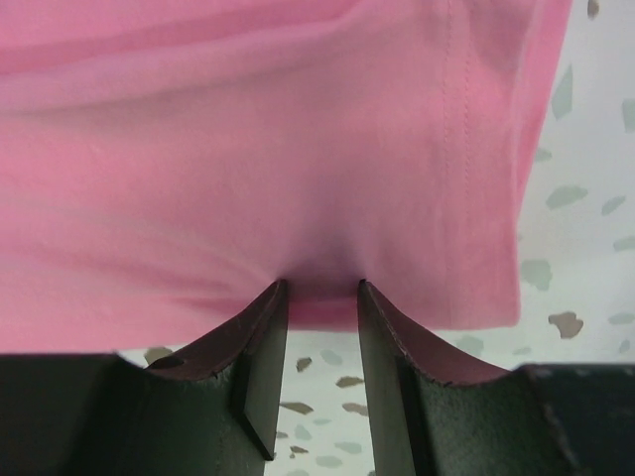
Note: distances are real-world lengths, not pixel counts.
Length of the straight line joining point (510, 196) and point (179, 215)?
approximately 11.4 cm
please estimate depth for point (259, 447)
approximately 8.7 cm
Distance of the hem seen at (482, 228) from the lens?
approximately 14.0 cm
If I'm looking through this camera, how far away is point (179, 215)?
approximately 13.4 cm
